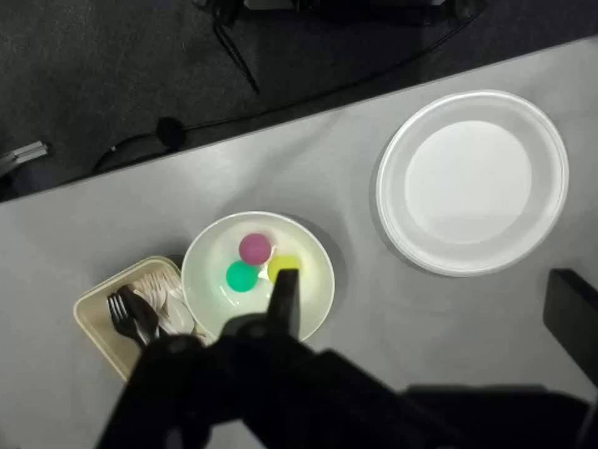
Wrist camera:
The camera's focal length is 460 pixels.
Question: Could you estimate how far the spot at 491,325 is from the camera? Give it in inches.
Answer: 23.7 in or so.

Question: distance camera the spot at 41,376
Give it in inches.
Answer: That's 26.9 in.

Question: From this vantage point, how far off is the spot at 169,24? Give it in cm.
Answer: Looks like 127.5 cm.

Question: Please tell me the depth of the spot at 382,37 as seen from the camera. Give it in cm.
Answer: Looks like 121.5 cm.

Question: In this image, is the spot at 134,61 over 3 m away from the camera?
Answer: no

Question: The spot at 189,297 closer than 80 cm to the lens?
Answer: yes

